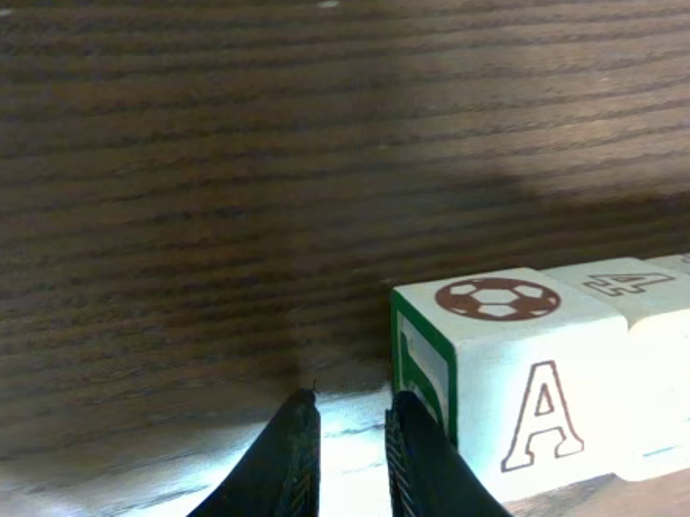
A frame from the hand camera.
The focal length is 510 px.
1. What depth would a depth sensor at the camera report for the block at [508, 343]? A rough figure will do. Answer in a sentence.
I'd estimate 0.08 meters.
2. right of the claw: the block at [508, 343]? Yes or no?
yes
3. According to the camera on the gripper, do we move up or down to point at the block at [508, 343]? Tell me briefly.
Up, in the camera frame.
